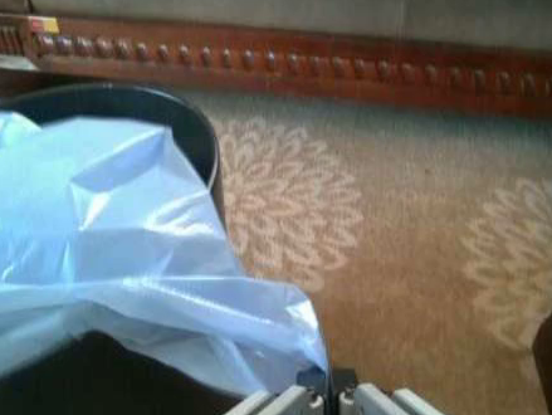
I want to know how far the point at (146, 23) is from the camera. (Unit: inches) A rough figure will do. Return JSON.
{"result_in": 30}
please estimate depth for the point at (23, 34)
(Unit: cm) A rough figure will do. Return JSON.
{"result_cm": 81}
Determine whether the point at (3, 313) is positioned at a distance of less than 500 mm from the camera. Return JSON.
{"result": true}
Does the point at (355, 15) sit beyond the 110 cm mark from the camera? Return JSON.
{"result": false}
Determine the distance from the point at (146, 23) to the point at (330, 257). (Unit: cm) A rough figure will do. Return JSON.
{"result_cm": 46}
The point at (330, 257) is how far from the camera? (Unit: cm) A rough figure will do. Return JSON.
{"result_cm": 60}
